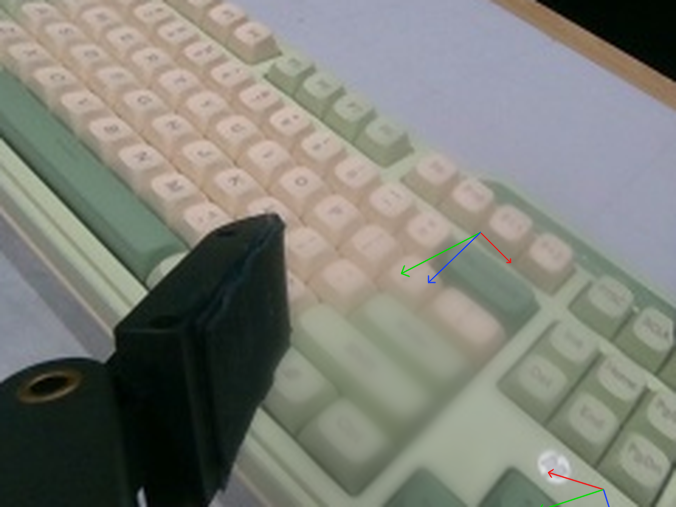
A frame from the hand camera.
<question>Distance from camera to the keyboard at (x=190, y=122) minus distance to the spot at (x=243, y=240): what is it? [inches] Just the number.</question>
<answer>6.5</answer>
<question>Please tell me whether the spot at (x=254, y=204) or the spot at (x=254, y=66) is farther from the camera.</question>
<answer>spot at (x=254, y=66)</answer>
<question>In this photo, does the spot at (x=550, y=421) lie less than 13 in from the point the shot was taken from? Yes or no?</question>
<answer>Yes.</answer>
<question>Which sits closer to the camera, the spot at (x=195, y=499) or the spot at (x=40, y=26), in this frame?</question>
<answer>spot at (x=195, y=499)</answer>
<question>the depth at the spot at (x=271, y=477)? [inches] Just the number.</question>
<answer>6.7</answer>
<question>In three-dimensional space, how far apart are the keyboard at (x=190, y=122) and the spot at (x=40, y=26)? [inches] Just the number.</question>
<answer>3.3</answer>
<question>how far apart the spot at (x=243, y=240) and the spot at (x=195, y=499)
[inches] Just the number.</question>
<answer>1.4</answer>
